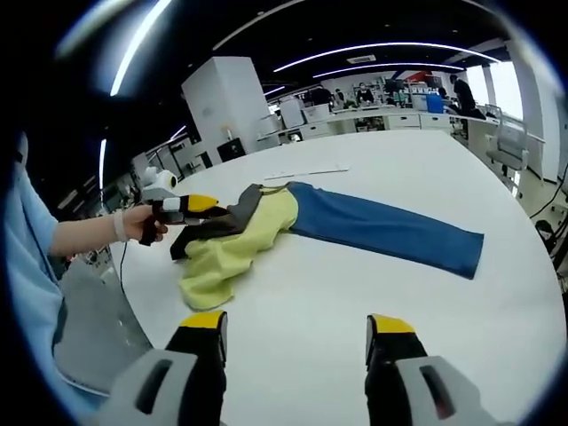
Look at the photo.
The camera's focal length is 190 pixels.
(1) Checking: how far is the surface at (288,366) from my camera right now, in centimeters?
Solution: 14 centimeters
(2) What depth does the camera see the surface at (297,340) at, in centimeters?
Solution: 16 centimeters
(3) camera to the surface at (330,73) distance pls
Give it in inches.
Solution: 183 inches
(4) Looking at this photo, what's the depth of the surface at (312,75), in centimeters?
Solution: 487 centimeters
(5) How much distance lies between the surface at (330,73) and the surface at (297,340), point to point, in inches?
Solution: 277 inches
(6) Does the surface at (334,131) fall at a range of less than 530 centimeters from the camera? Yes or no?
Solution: yes
